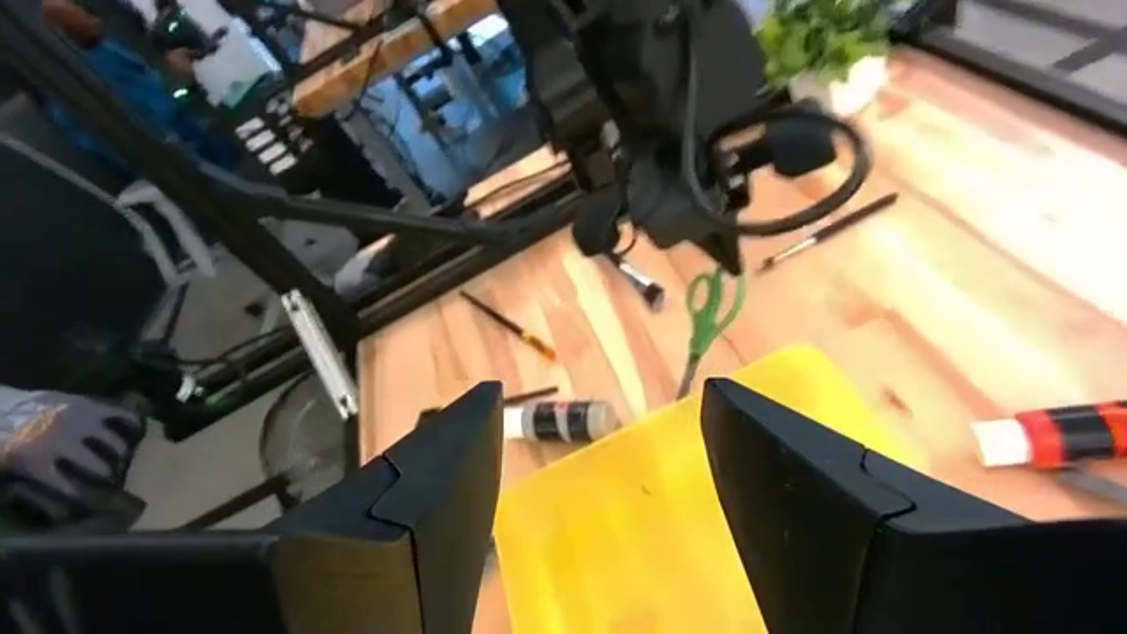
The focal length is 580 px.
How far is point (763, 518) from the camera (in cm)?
8.7
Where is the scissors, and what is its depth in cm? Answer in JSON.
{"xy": [707, 287], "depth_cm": 54.3}
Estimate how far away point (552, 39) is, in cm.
54.9
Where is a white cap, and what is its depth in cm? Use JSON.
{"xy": [1004, 441], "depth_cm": 33.8}
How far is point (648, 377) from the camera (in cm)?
50.3
